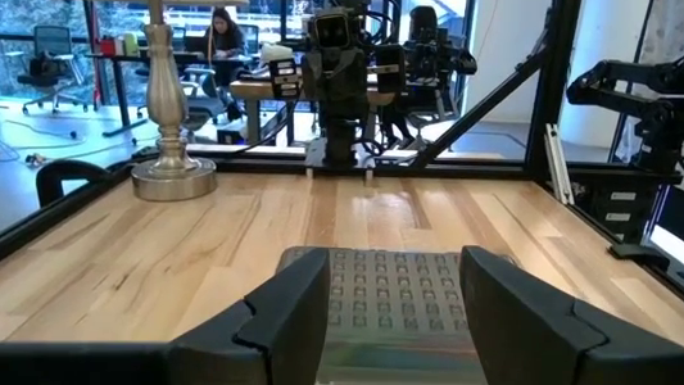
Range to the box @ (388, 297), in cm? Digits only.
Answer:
29.9
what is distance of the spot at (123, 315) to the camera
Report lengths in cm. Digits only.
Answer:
37.9
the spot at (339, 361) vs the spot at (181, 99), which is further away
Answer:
spot at (181, 99)
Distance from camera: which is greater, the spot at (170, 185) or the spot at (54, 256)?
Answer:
spot at (170, 185)
